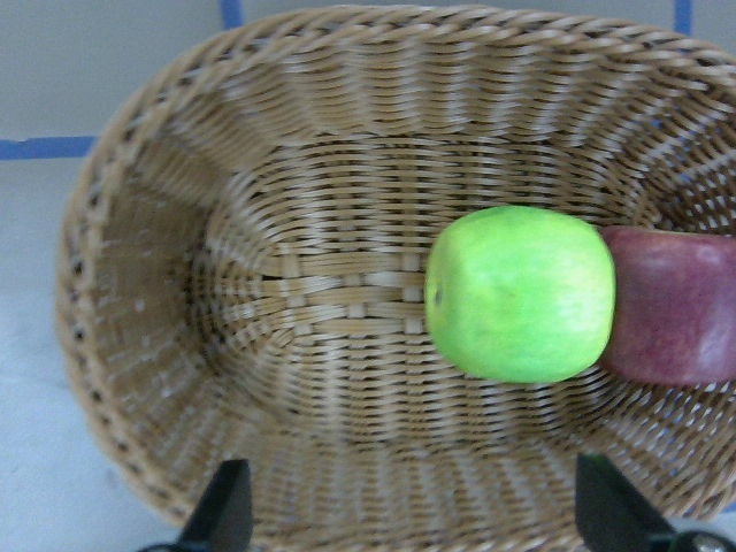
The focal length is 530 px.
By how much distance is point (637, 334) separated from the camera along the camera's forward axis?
23.6cm

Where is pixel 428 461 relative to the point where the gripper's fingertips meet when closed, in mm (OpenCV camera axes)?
(19, 42, 126)

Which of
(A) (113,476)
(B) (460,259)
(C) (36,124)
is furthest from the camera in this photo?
(A) (113,476)

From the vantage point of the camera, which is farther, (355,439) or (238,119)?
(355,439)

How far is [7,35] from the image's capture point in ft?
0.819

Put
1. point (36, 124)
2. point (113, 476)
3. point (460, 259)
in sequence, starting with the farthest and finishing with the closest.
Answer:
point (113, 476) → point (36, 124) → point (460, 259)

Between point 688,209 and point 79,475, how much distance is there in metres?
0.360

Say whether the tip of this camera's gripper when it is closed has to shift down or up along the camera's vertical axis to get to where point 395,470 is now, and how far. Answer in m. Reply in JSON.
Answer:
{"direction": "down", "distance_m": 0.044}

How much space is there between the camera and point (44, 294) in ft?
0.890

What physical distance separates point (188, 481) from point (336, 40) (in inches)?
7.67

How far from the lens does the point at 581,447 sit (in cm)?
29.8

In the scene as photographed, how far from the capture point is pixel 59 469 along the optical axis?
288 mm

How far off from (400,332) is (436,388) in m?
0.037

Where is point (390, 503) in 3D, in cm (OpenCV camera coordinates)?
(1.0, 11.2, 26.3)

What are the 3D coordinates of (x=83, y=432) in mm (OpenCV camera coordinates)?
(-154, 84, 286)

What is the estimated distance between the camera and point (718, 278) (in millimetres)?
228

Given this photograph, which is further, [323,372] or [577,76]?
[323,372]

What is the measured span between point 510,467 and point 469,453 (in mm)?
22

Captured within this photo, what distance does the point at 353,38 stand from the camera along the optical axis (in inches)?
8.19

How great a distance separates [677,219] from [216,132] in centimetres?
24.6

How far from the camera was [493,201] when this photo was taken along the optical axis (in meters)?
0.279

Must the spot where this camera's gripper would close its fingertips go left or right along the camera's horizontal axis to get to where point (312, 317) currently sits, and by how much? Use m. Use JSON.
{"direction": "left", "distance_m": 0.042}

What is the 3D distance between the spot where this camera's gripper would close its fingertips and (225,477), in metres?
0.055

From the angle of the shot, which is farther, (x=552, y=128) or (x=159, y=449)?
(x=552, y=128)

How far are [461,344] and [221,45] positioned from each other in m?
0.150

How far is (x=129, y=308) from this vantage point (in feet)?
0.767

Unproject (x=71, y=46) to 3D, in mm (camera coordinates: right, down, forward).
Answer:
(-142, -109, 254)
